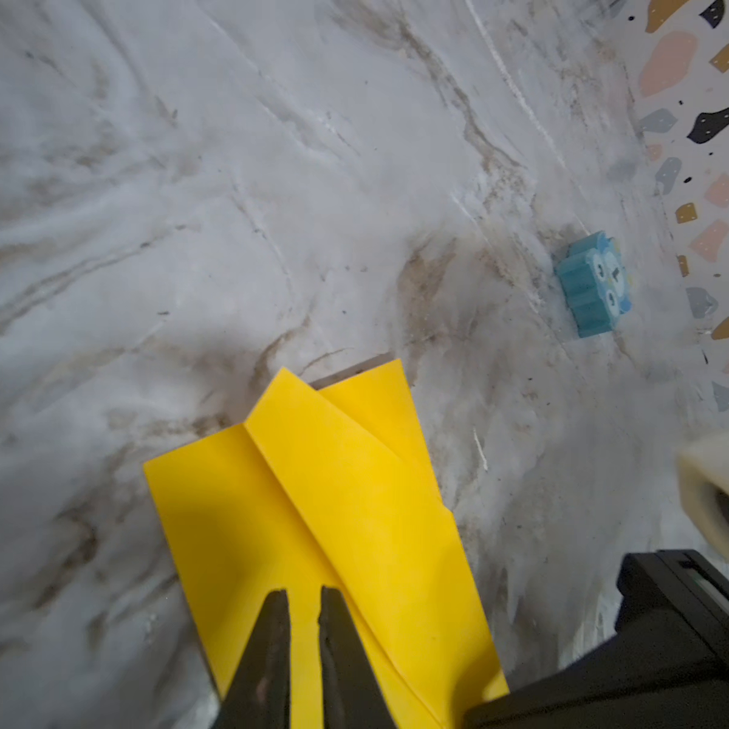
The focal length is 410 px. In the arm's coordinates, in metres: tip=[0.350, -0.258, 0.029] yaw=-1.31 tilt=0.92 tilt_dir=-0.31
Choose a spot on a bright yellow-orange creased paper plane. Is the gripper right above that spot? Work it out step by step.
Bright yellow-orange creased paper plane: pixel (299, 502)
Spot straight below the gripper: (259, 604)
Error right in the picture ≈ 0.011 m
Error up in the picture ≈ 0.024 m
Picture right, in the arm's axes = (cos(yaw), sin(yaw)) = (cos(-1.31), sin(-1.31)) = (0.258, -0.966)
Picture up, in the arm's axes = (-sin(yaw), cos(yaw)) = (0.966, 0.258)
Move = error right × picture right + error up × picture up = 0.011 × (0.258, -0.966) + 0.024 × (0.966, 0.258) = (0.026, -0.004) m
Goal = tip + move = (0.350, -0.258) + (0.026, -0.004) = (0.376, -0.262) m
Distance to move = √(0.026² + (-0.004)²) = 0.026 m
Lined up (within 0.02 m)? 0.026 ≥ 0.02, so no
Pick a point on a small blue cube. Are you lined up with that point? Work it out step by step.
Small blue cube: pixel (591, 274)
Spot straight below the gripper: (259, 604)
Error right in the picture ≈ 0.215 m
Error up in the picture ≈ 0.150 m
Picture right, in the arm's axes = (cos(yaw), sin(yaw)) = (cos(-1.31), sin(-1.31)) = (0.258, -0.966)
Picture up, in the arm's axes = (-sin(yaw), cos(yaw)) = (0.966, 0.258)
Move = error right × picture right + error up × picture up = 0.215 × (0.258, -0.966) + 0.150 × (0.966, 0.258) = (0.200, -0.169) m
Goal = tip + move = (0.350, -0.258) + (0.200, -0.169) = (0.550, -0.427) m
Distance to move = √(0.200² + (-0.169)²) = 0.262 m
Lined up (within 0.02 m)? 0.262 ≥ 0.02, so no
